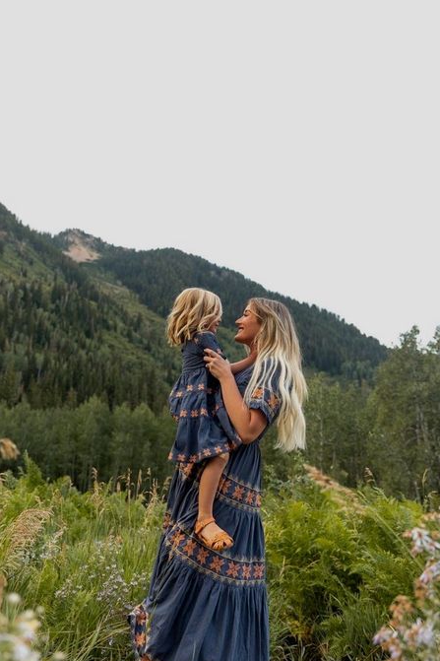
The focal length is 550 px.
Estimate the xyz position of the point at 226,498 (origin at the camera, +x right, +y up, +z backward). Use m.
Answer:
(0.04, -1.01, -3.31)

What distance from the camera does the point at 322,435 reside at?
5168cm

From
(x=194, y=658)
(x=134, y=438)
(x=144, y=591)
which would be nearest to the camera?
(x=194, y=658)

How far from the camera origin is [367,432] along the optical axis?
52739mm

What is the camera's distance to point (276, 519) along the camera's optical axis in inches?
201

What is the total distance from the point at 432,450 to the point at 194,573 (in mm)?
37512

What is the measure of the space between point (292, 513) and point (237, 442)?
210 centimetres

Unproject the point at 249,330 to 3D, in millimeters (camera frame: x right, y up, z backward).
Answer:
(197, -1, -3675)

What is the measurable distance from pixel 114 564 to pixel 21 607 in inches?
26.2

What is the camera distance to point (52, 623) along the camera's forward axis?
11.8 ft

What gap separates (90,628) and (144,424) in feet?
244

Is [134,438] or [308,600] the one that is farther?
[134,438]

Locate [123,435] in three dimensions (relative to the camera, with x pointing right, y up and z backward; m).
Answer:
(-12.96, -14.17, -73.79)

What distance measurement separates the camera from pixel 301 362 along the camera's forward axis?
12.1 ft

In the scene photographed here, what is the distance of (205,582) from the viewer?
3147 mm

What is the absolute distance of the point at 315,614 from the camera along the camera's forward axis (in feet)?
15.0

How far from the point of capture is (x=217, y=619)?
310 cm

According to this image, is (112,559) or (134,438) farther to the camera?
(134,438)

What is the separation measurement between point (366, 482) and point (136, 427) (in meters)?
72.3

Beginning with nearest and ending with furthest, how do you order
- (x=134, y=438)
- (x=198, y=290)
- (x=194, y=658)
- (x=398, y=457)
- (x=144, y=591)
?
1. (x=194, y=658)
2. (x=198, y=290)
3. (x=144, y=591)
4. (x=398, y=457)
5. (x=134, y=438)

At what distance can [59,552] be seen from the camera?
14.5 feet

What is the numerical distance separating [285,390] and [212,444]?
573 millimetres

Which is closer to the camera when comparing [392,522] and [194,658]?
[194,658]
